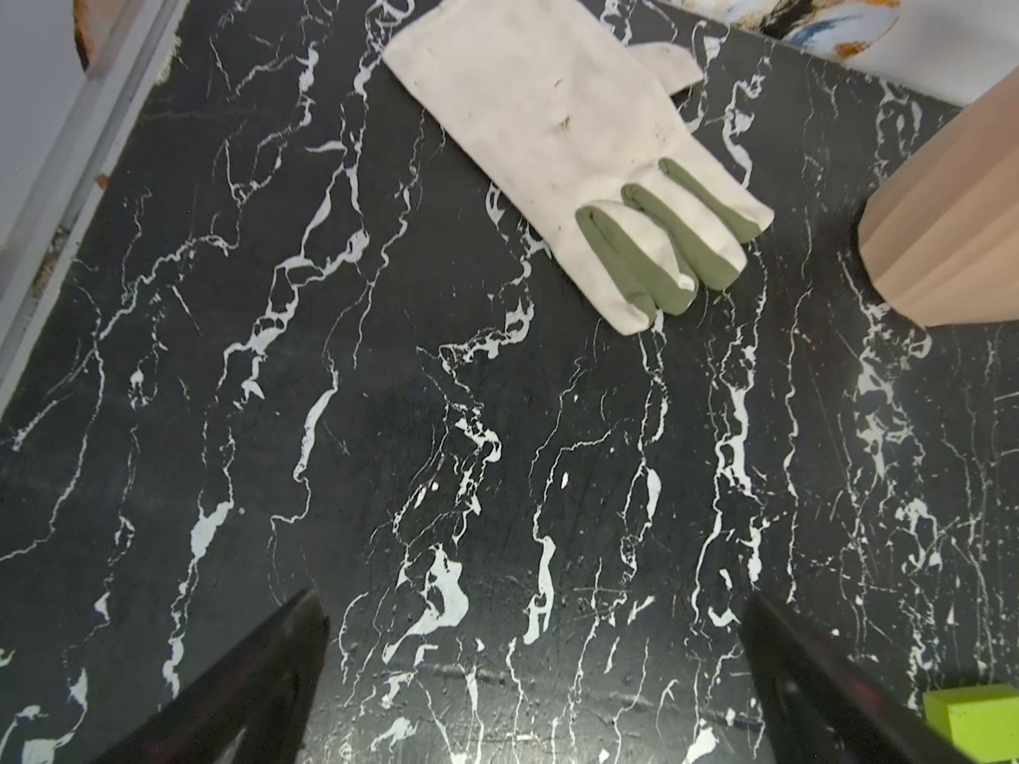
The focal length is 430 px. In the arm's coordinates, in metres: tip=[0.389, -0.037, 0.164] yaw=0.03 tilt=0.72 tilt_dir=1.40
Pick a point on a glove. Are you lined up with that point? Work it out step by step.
Glove: at (551, 104)
Spot straight below the gripper: (495, 535)
Error right in the picture ≈ 0.031 m
Error up in the picture ≈ 0.260 m
Picture right, in the arm's axes = (cos(yaw), sin(yaw)) = (cos(0.03), sin(0.03)) = (1.000, 0.030)
Picture up, in the arm's axes = (-sin(yaw), cos(yaw)) = (-0.030, 1.000)
Move = error right · picture right + error up · picture up = 0.031 · (1.000, 0.030) + 0.260 · (-0.030, 1.000) = (0.023, 0.261) m
New position = tip + move = (0.389, -0.037) + (0.023, 0.261) = (0.412, 0.224) m
Length of the move = √(0.023² + 0.261²) = 0.262 m
Lined up (within 0.02 m)? 0.262 ≥ 0.02, so no
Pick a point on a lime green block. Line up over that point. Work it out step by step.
Lime green block: at (984, 717)
Spot straight below the gripper: (495, 535)
Error right in the picture ≈ 0.276 m
Error up in the picture ≈ -0.095 m
Picture right, in the arm's axes = (cos(yaw), sin(yaw)) = (cos(0.03), sin(0.03)) = (1.000, 0.030)
Picture up, in the arm's axes = (-sin(yaw), cos(yaw)) = (-0.030, 1.000)
Move = error right · picture right + error up · picture up = 0.276 · (1.000, 0.030) + (-0.095) · (-0.030, 1.000) = (0.279, -0.087) m
New position = tip + move = (0.389, -0.037) + (0.279, -0.087) = (0.668, -0.124) m
Length of the move = √(0.279² + (-0.087)²) = 0.292 m
Lined up to begin with (within 0.02 m)? 0.292 ≥ 0.02, so no
